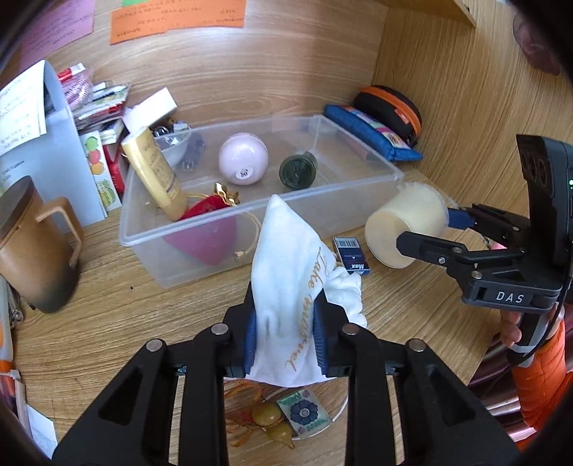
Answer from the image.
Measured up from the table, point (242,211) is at 2.8 inches.
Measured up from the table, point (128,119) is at 3.8 inches.
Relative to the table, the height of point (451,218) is 3.0 inches.
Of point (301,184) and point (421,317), point (301,184) is higher.
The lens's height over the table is 6.7 inches.
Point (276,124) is 2.7 inches above the table.
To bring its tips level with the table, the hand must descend 2.0 inches.
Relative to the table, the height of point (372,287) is 0.0 inches.
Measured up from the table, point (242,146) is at 2.4 inches.
